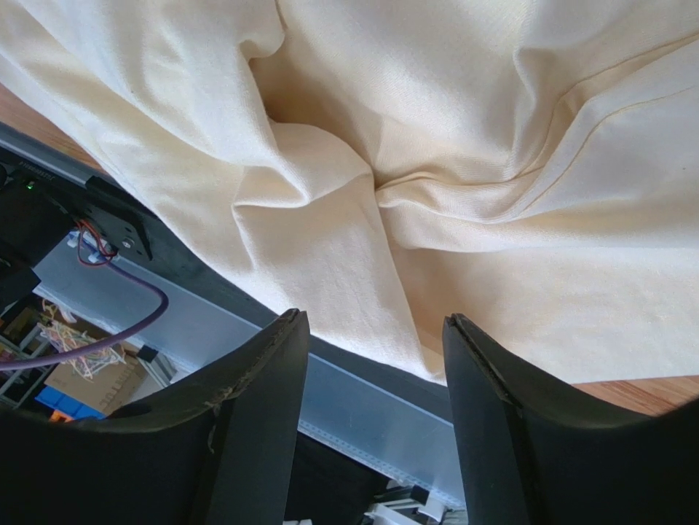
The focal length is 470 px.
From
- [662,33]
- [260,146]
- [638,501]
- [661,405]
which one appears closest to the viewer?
[638,501]

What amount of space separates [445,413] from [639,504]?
0.439 metres

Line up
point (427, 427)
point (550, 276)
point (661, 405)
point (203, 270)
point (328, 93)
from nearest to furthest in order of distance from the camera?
1. point (328, 93)
2. point (550, 276)
3. point (661, 405)
4. point (203, 270)
5. point (427, 427)

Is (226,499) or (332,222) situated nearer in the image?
(226,499)

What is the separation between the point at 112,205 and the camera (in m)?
0.412

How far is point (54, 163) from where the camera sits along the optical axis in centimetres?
41.0

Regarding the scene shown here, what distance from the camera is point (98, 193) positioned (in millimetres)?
408

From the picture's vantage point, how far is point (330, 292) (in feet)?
0.732

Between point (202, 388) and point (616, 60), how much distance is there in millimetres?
152

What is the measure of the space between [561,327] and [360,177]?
0.148 meters

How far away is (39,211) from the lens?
0.419 m

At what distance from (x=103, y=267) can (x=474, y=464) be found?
1.879 feet

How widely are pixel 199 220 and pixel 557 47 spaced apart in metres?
0.172

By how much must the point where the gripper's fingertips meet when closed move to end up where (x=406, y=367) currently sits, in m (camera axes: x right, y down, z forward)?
(0.022, 0.037, 0.092)

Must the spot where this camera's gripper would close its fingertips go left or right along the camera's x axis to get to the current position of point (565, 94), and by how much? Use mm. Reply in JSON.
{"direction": "right", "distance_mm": 67}

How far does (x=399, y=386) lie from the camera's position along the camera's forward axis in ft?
1.492

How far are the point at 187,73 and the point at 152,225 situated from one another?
26.8cm

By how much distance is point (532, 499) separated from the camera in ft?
0.206

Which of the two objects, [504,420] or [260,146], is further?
[260,146]

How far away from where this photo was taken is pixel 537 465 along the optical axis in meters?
0.060

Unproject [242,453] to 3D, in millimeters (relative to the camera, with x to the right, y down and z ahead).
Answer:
(-19, 34, 84)

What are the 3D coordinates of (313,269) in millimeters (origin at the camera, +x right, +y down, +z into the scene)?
(-16, 3, 219)

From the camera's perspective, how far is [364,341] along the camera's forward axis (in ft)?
0.761

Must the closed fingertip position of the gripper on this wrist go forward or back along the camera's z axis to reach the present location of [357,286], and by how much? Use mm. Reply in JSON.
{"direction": "forward", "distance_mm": 72}

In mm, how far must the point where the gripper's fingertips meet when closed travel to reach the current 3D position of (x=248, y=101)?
86

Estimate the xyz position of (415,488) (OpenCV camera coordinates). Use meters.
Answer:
(0.115, 0.390, 0.807)

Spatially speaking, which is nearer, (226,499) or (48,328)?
(226,499)
